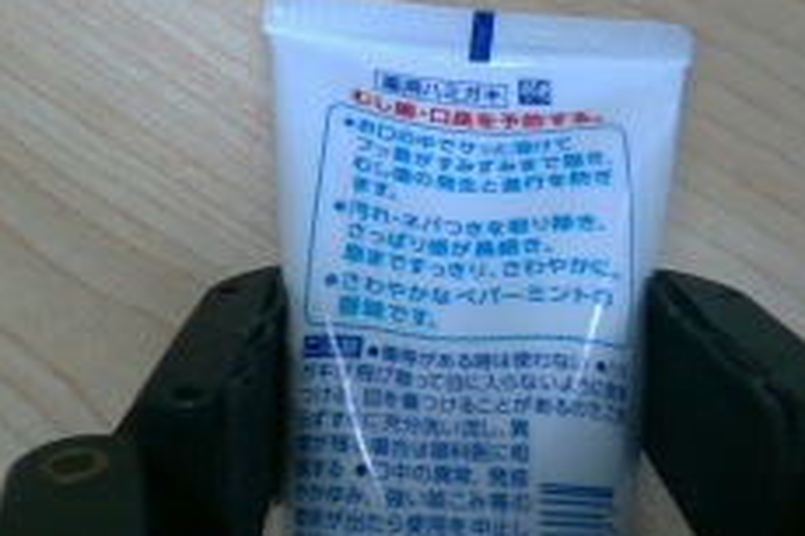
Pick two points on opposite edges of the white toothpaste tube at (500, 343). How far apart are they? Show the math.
Real size ≈ 3.9 cm
Edges: (288, 343), (642, 343)
Size in the image = 642 - 288 = 354 px
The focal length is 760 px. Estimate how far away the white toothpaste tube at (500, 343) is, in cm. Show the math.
Depth = focal length · real size / size in the image = 760 · 3.9 / 354 = 8.4 cm
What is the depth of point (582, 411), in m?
0.08
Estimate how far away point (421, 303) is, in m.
0.08
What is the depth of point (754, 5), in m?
0.12
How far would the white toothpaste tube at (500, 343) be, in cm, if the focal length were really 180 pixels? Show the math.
Depth = focal length · real size / size in the image = 180 · 3.9 / 354 = 2.0 cm
